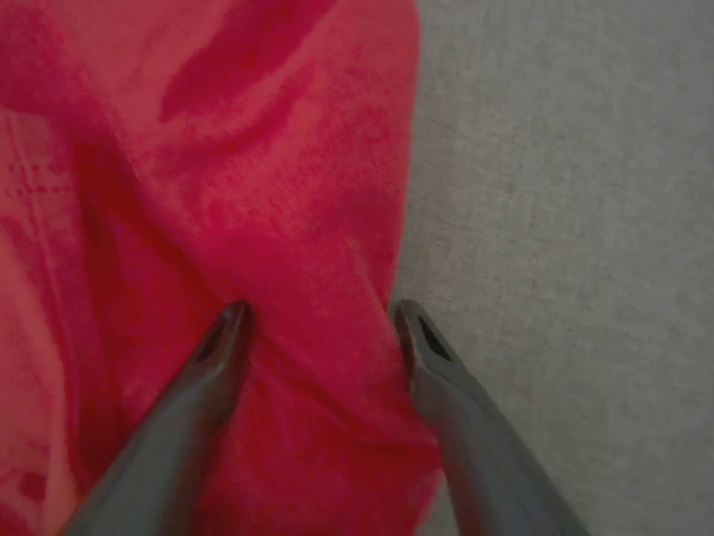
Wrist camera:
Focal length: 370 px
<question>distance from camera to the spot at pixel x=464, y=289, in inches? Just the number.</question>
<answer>4.4</answer>
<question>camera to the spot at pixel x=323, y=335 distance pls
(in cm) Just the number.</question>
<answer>9.4</answer>
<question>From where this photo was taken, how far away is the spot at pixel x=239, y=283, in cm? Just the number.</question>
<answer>9.8</answer>
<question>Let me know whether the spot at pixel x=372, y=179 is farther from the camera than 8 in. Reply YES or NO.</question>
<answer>NO.</answer>
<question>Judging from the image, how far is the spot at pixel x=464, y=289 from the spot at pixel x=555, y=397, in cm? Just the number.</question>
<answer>4.0</answer>
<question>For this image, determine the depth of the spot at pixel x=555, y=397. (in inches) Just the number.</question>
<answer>4.3</answer>
